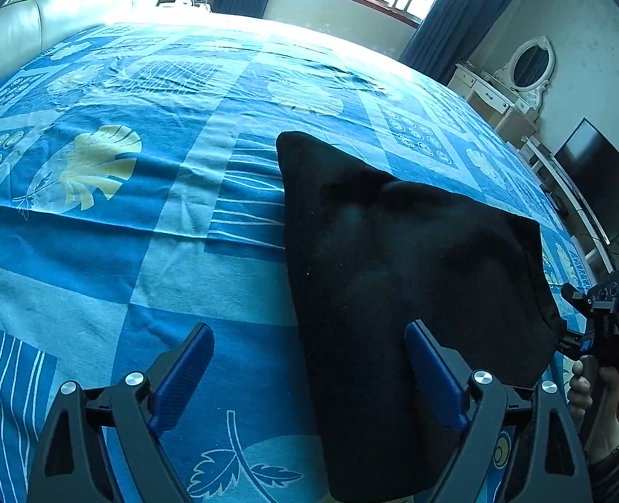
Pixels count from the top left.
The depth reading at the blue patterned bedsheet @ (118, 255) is 14 centimetres.
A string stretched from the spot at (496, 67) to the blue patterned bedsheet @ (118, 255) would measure 359 centimetres.
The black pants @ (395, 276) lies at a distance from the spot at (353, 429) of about 9 centimetres.
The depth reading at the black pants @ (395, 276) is 15 centimetres.
